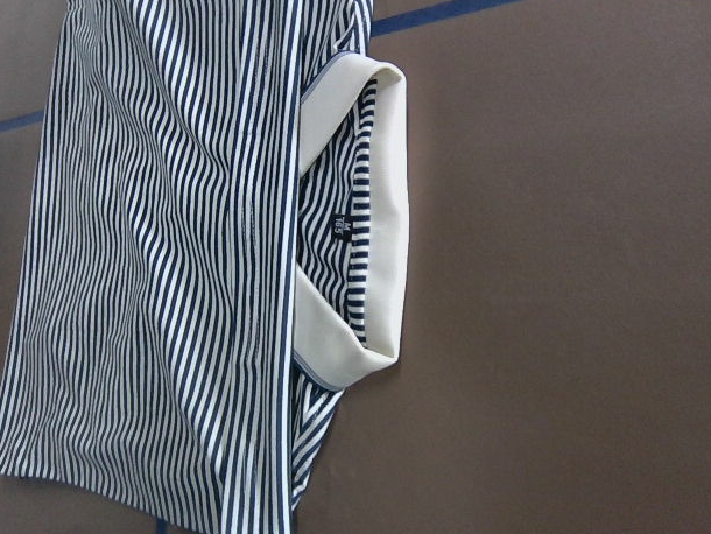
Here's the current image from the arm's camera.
Q: What distance is pixel [81, 232] from the camera at?
A: 41.6 cm
Q: Find the difference in distance from the camera, pixel [39, 311] versus pixel [528, 226].
A: 16.7 cm
Q: Ranking pixel [631, 456] and pixel [407, 372] by distance from the camera, which comes out farther?
A: pixel [407, 372]
Q: How far does pixel [462, 292] lie from the point of view of this shot?
A: 27.4 cm
Q: Next, the distance between pixel [39, 311] and pixel [528, 226].
A: 37.8 cm
Q: How far away does pixel [452, 416] sit from the point where this was shot?
A: 27.0 cm
Q: how far between pixel [462, 292] and pixel [631, 456]
A: 10.4 cm
